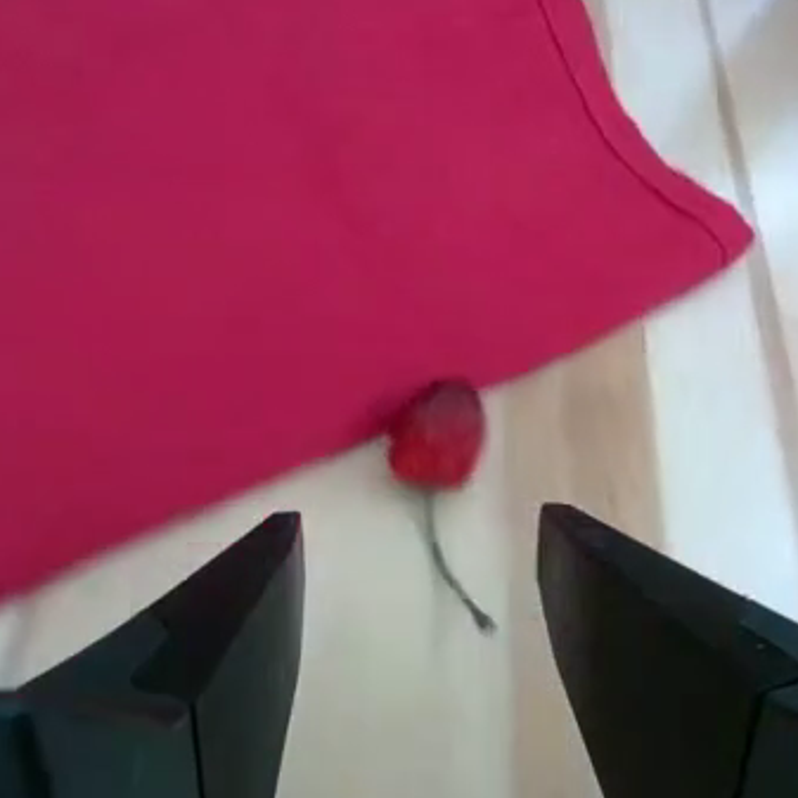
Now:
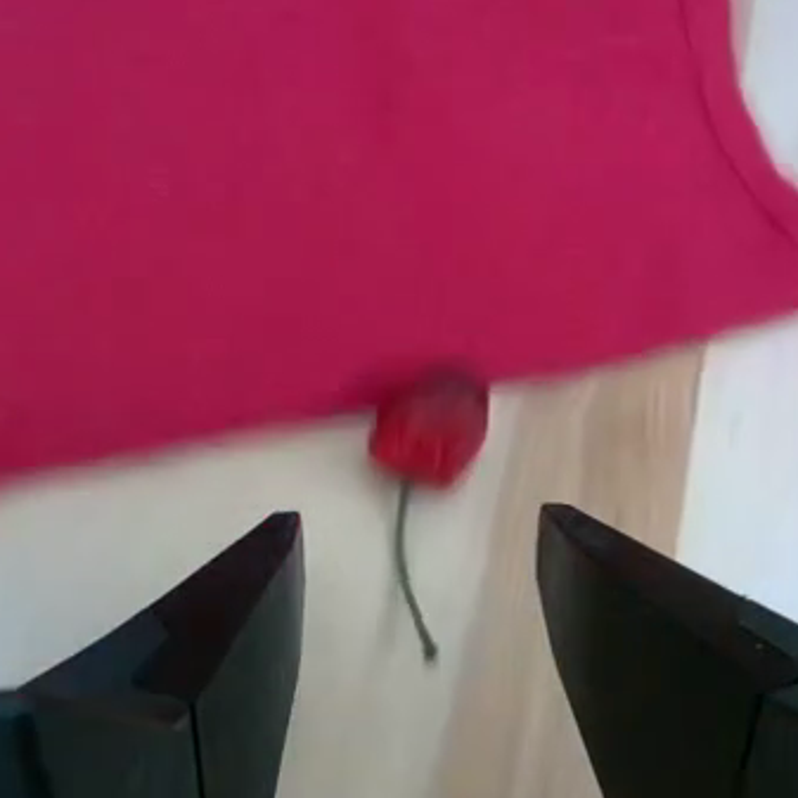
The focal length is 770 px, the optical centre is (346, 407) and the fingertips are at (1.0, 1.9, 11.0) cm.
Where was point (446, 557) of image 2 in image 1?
[476, 543]
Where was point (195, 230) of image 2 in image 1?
[192, 311]
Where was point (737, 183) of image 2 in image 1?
[635, 182]
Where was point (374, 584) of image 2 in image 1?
[419, 581]
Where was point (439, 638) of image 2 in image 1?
[489, 613]
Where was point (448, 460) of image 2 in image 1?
[459, 458]
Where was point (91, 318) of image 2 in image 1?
[120, 404]
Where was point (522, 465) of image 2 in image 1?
[519, 447]
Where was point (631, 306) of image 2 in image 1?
[575, 298]
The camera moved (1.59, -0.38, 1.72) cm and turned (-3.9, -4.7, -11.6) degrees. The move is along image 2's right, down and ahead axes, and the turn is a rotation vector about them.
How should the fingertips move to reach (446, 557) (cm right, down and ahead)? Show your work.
In image 1: (476, 543)
Lens distortion: small
Without the rotation = (476, 543) rotated by (3.9, 4.7, 11.6) degrees = (515, 521)
Disparity in x = 515 - 446 = 69 px
Pixels from centre = 515 - 346 = 169 px
Depth = (focal length * move right - pixels from centre * move ahead) / disparity = (770 * 1.59 - 169 * 1.72) / 69 = (1224.3 - 290.68) / 69 = 933.62 / 69 = 13.5 cm
Right of the camera = (x - centre x) * depth / focal length = (446 - 346) * 13.5 / 770 = 1.8 cm
Down from the camera = (y - centre y) * depth / focal length = (557 - 407) * 13.5 / 770 = 2.6 cm
From the fingertips = (right, down, depth) - fingertips = (1.8, 2.6, 13.5) - (1.0, 1.9, 11.0) = (0.8, 0.7, 2.5) cm
Would closing now pinch that exact spot? no
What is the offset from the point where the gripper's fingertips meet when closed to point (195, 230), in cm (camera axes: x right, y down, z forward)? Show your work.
In image 1: (192, 311)
Lens distortion: small
Without the rotation = (192, 311) rotated by (3.9, 4.7, 11.6) degrees = (283, 236)
Disparity in x = 283 - 195 = 88 px
Pixels from centre = 283 - 346 = -63 px
Depth = (focal length * move right - pixels from centre * move ahead) / disparity = (770 * 1.59 - (-63) * 1.72) / 88 = (1224.3 - (-108.36)) / 88 = 1332.66 / 88 = 15.1 cm
Right of the camera = (x - centre x) * depth / focal length = (195 - 346) * 15.1 / 770 = -3.0 cm
Down from the camera = (y - centre y) * depth / focal length = (230 - 407) * 15.1 / 770 = -3.5 cm
From the fingertips = (right, down, depth) - fingertips = (-3.0, -3.5, 15.1) - (1.0, 1.9, 11.0) = (-4.0, -5.4, 4.1) cm
Would closing now pinch that exact spot? no
